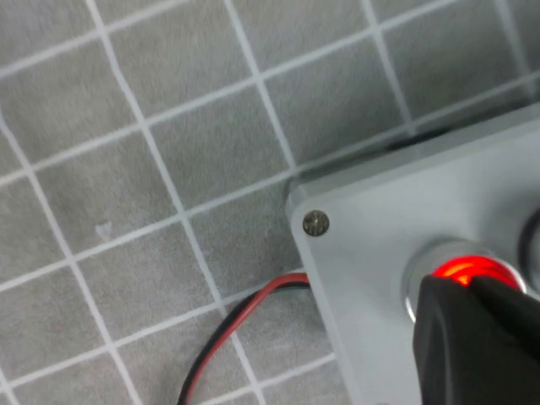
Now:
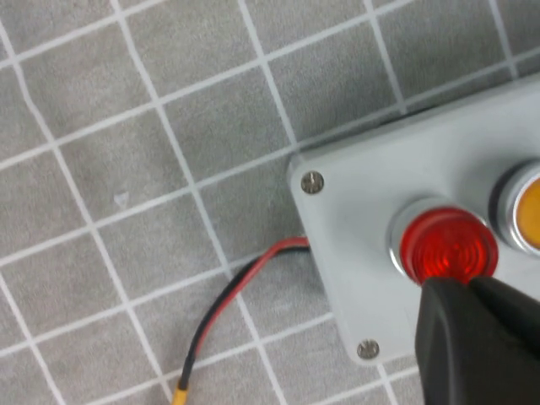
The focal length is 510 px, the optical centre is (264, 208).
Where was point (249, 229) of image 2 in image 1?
[244, 262]
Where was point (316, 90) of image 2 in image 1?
[317, 111]
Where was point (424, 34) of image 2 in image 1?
[434, 49]
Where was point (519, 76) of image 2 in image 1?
[537, 95]
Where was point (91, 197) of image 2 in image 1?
[71, 227]
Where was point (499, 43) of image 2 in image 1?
[515, 59]
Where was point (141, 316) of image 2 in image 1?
[126, 358]
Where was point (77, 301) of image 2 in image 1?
[55, 342]
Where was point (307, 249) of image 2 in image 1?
[309, 287]
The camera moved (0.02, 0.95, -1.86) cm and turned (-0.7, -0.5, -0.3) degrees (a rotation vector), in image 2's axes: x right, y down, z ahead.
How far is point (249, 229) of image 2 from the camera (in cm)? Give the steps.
Same point in image 1: (244, 262)
Lens distortion: small
Corrected for the turn = (244, 262) rotated by (0.7, 0.5, 0.3) degrees = (248, 256)
Disparity in y = 256 - 229 = 27 px
Pixels from centre = 256 - 208 = 48 px
Depth = (focal length × move down - pixels from centre × move ahead) / disparity = (510 × 0.95 - 48 × (-1.86)) / 27 = (484.5 - (-89.28)) / 27 = 573.78 / 27 = 21.3 cm
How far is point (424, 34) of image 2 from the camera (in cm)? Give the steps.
Same point in image 1: (434, 49)
Lens distortion: small
Corrected for the turn = (434, 49) rotated by (0.7, 0.5, 0.3) degrees = (440, 43)
Disparity in x = 440 - 424 = 16 px
Pixels from centre = 440 - 264 = 176 px
Depth = (focal length × move right - pixels from centre × move ahead) / disparity = (510 × 0.02 - 176 × (-1.86)) / 16 = (10.2 - (-327.36)) / 16 = 337.56 / 16 = 21.1 cm
